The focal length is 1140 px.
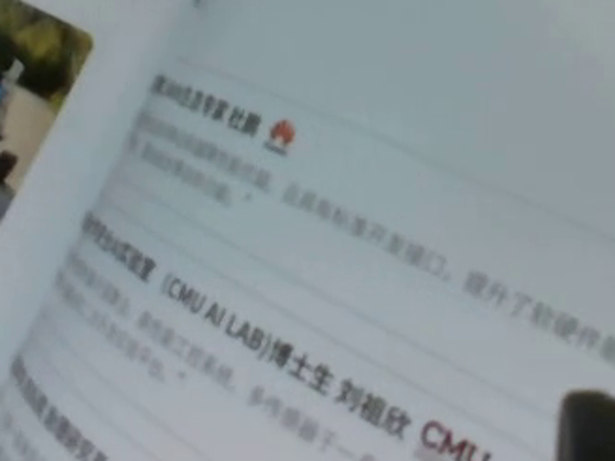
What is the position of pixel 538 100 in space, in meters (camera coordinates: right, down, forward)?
(0.033, -0.019, 0.163)

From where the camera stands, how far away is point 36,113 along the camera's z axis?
274mm

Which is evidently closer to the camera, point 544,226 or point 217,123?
point 544,226

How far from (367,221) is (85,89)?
11.7 centimetres

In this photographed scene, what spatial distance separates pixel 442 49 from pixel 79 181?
0.119 metres

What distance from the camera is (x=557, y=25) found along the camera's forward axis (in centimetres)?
16.4

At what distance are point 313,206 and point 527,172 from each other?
36 millimetres

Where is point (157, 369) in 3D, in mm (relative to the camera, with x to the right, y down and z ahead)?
(-25, 23, 193)

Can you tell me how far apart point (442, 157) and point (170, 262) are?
2.14 inches

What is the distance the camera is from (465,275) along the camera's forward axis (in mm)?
164

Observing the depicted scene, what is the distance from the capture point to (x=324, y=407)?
172 mm

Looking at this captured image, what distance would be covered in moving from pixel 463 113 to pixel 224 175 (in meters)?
0.045

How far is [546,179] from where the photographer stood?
0.160 metres

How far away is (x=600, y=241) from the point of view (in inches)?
6.07

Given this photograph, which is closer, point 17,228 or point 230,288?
point 230,288

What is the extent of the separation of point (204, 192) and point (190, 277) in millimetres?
15

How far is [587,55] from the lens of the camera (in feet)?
0.526

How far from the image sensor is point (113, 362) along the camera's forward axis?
0.661 feet

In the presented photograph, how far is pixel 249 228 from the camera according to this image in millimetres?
187

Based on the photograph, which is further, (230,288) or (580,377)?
(230,288)

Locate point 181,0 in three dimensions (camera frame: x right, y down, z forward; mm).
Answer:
(-29, -53, 263)

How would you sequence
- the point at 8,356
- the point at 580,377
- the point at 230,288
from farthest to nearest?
1. the point at 8,356
2. the point at 230,288
3. the point at 580,377

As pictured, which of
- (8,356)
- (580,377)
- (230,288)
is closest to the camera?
(580,377)
